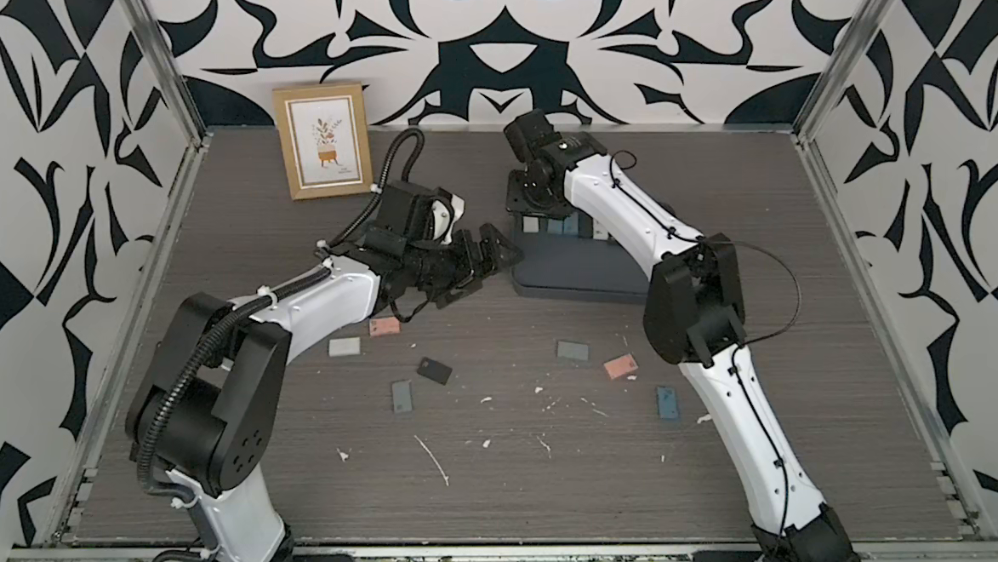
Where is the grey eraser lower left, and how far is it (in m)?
(401, 391), 0.901 m
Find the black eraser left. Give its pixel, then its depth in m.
(434, 370), 0.930 m
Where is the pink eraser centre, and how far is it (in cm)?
(624, 364), 92.8 cm
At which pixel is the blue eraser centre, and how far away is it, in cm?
(666, 396), 89.5 cm
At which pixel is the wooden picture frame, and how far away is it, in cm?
(327, 141), 108.1 cm
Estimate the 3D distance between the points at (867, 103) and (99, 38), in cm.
123.4
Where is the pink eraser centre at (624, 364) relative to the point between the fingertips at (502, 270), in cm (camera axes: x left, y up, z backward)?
-17.8, -13.9, -2.9
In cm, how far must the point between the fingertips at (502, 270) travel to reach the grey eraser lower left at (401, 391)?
22.0
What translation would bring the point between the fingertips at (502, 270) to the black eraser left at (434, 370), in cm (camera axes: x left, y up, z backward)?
9.7, -14.8, -3.1
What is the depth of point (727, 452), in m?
0.71
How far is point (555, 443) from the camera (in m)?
0.87
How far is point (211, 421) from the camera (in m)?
0.48
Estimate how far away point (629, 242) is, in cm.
71.4
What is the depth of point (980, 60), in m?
0.85
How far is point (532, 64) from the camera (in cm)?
115.4
